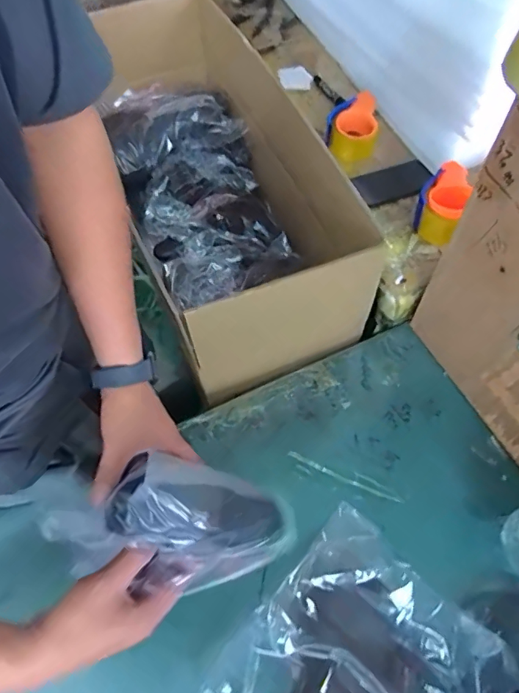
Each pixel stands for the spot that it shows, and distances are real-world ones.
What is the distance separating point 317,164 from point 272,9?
69.0cm

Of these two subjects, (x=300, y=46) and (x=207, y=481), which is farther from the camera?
(x=300, y=46)

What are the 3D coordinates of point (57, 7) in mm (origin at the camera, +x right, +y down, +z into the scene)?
(-137, -230, 319)

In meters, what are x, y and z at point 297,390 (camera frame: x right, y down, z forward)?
(0.061, 0.071, 0.763)

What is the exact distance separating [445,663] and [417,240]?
58.6 centimetres

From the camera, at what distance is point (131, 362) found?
0.485 m

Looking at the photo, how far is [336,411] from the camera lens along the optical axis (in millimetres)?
737

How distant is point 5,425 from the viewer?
0.447 m

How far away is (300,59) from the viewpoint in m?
1.079

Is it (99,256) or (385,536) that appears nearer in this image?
(99,256)

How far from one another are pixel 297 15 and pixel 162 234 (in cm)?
69.7

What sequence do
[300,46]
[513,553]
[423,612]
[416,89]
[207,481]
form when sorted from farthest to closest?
[300,46]
[416,89]
[513,553]
[423,612]
[207,481]

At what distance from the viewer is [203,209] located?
939mm

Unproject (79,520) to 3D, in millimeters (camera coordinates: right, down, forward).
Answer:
(-185, 180, 484)

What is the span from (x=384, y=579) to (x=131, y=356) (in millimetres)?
403

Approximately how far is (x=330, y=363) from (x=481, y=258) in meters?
0.292

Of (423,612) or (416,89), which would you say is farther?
(416,89)

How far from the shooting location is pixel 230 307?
83.1cm

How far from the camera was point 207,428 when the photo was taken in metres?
0.733

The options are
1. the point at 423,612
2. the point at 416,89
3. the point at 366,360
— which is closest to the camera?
the point at 423,612

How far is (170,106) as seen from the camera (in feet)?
3.217

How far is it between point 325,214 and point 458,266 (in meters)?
0.290

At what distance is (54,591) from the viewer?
2.179ft
